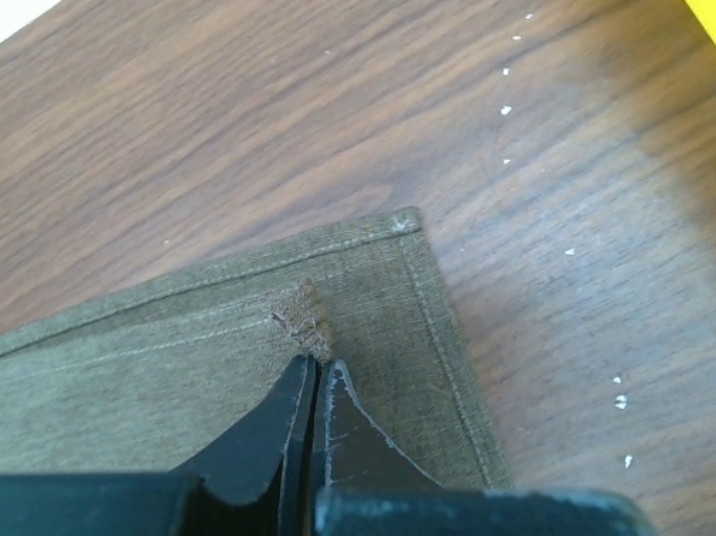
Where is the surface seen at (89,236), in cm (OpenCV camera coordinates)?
(-11.4, -1.3, 23.2)

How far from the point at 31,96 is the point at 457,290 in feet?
0.678

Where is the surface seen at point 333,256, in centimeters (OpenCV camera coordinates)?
(-0.9, -0.4, 20.7)

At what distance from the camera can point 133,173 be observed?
23.0cm

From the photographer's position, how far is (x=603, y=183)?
0.188 metres

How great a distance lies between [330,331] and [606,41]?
0.461 feet

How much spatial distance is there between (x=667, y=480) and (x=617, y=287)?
0.064 metres

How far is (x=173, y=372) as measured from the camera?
0.217 m

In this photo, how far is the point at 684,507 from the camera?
0.174 meters

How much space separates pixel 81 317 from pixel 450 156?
0.540 ft

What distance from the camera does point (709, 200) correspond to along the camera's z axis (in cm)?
18.1

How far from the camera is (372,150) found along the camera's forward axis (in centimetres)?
20.7

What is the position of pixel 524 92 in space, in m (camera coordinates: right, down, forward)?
(0.059, -0.062, 0.197)

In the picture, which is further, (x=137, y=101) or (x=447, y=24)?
(x=137, y=101)

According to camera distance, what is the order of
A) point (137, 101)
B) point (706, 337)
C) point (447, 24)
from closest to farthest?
1. point (706, 337)
2. point (447, 24)
3. point (137, 101)

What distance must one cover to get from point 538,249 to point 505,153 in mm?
36

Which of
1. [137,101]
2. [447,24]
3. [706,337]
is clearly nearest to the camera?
[706,337]

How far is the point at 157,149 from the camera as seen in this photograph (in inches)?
8.99

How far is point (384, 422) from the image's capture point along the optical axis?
19.8 centimetres

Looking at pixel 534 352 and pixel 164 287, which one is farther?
pixel 164 287

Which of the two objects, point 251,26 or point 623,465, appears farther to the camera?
point 251,26

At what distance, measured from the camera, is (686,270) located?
0.180 m

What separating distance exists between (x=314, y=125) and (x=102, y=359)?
12.9cm
